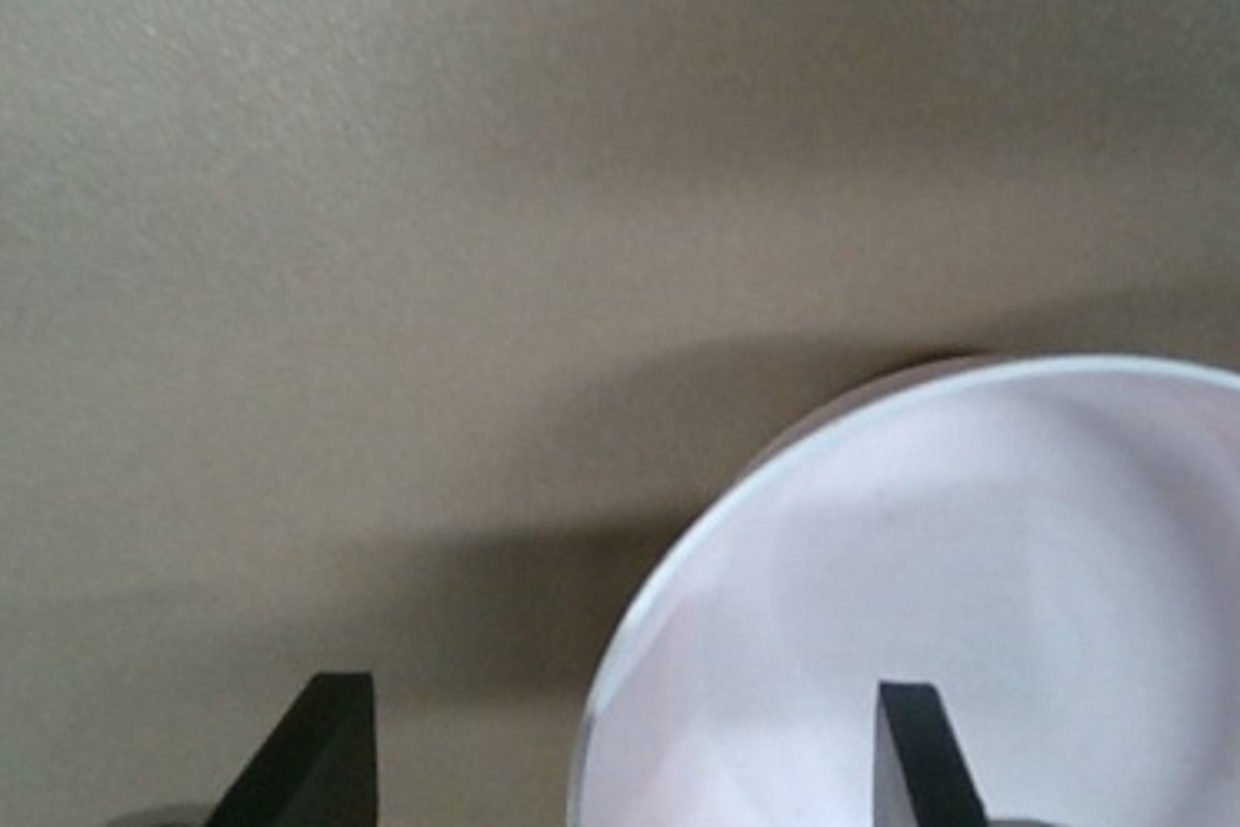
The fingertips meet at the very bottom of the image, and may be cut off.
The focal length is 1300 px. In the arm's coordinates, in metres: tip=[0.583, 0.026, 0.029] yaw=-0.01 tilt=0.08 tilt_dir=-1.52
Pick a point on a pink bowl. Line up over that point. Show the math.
Pink bowl: at (1128, 621)
Spot straight below the gripper: (622, 789)
Error right in the picture ≈ 0.074 m
Error up in the picture ≈ 0.008 m
Picture right, in the arm's axes = (cos(yaw), sin(yaw)) = (cos(-0.01), sin(-0.01)) = (1.000, -0.010)
Picture up, in the arm's axes = (-sin(yaw), cos(yaw)) = (0.010, 1.000)
Move = error right × picture right + error up × picture up = 0.074 × (1.000, -0.010) + 0.008 × (0.010, 1.000) = (0.074, 0.007) m
Target = tip + move = (0.583, 0.026) + (0.074, 0.007) = (0.657, 0.033) m
Distance to move = √(0.074² + 0.007²) = 0.074 m
Lined up to begin with (within 0.02 m)? 0.074 ≥ 0.02, so no
